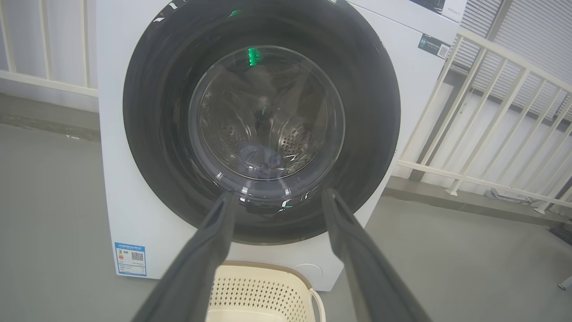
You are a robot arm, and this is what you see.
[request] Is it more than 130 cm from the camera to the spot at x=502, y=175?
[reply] yes
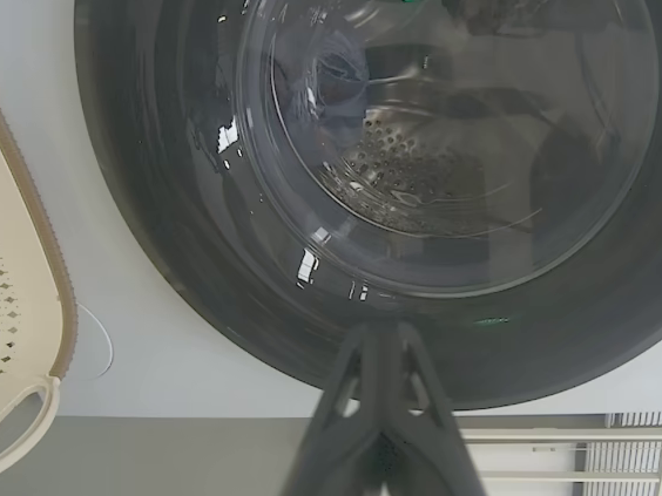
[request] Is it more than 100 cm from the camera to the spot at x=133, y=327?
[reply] no
